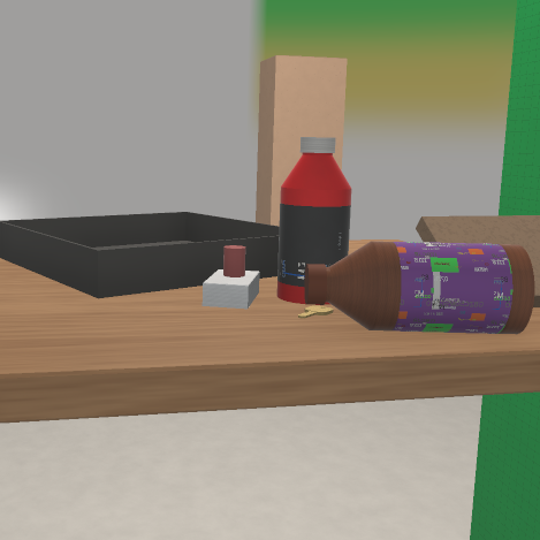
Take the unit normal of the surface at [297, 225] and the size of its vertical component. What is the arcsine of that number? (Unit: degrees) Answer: 0
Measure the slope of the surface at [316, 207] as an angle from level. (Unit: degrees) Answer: 89
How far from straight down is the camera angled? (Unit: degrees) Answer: 80
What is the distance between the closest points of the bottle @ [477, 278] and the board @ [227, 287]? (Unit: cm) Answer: 5.9
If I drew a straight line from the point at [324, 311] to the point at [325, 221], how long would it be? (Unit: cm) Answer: 7.8
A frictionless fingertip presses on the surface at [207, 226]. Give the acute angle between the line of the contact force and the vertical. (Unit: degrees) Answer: 90
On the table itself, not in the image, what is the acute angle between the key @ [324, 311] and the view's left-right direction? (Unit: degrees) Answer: 55
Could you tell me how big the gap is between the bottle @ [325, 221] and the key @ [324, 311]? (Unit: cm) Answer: 1.5
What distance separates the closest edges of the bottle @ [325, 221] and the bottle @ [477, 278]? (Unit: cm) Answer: 5.0
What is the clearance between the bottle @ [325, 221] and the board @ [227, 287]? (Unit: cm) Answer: 1.7
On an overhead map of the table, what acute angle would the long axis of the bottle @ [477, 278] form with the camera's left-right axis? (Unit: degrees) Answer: 3
